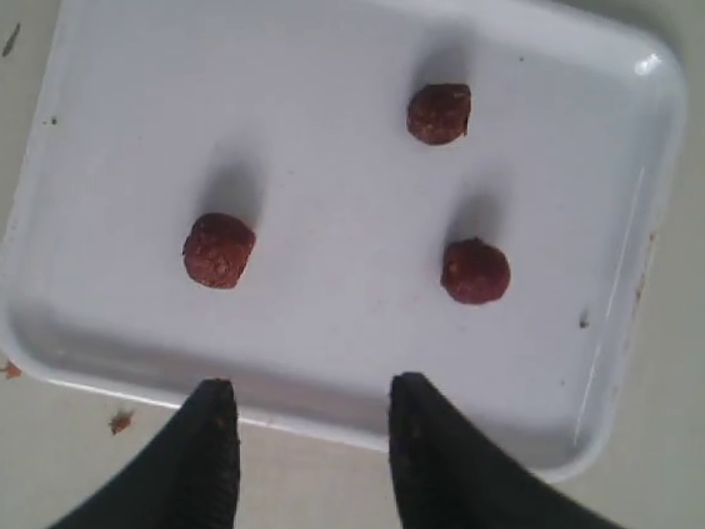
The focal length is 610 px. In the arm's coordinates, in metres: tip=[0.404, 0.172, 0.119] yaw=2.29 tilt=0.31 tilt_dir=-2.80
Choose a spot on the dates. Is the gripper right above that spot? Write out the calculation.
Dates: at (219, 251)
Where the gripper would land: (262, 308)
Gap right in the picture: about -0.018 m
Gap up in the picture: about 0.025 m
Picture right, in the arm's axes = (cos(yaw), sin(yaw)) = (cos(2.29), sin(2.29)) = (-0.659, 0.752)
Picture up, in the arm's axes = (-sin(yaw), cos(yaw)) = (-0.752, -0.659)
Move = gap right * picture right + gap up * picture up = -0.018 * (-0.659, 0.752) + 0.025 * (-0.752, -0.659) = (-0.007, -0.030) m
Goal = tip + move = (0.404, 0.172) + (-0.007, -0.030) = (0.397, 0.142) m
Length of the move = sqrt((-0.007)^2 + (-0.030)^2) = 0.031 m
Lined up (within 0.02 m)? 0.031 >= 0.02, so no
